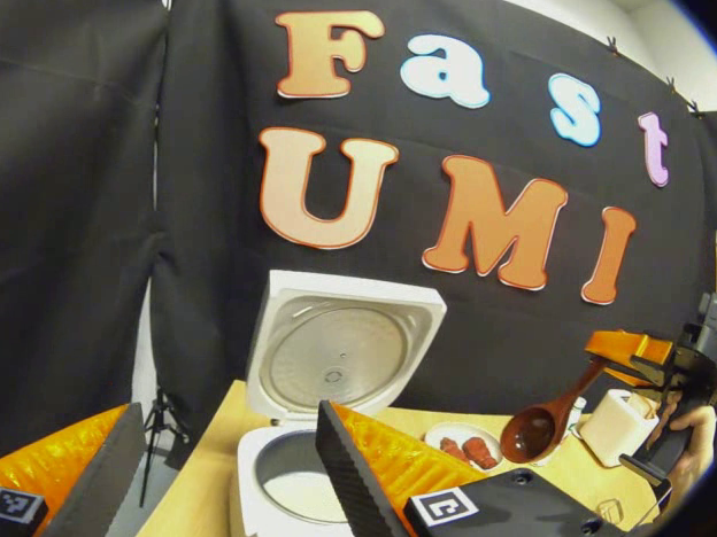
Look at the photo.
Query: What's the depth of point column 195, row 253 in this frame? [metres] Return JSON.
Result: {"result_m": 0.896}
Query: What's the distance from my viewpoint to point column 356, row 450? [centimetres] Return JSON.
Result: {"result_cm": 11.5}
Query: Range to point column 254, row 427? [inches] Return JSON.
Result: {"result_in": 25.9}
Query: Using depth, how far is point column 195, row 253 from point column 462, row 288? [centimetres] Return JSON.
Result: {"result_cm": 68.7}
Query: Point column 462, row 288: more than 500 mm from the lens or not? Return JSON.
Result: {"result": true}
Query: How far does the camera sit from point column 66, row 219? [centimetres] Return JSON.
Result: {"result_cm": 50.5}
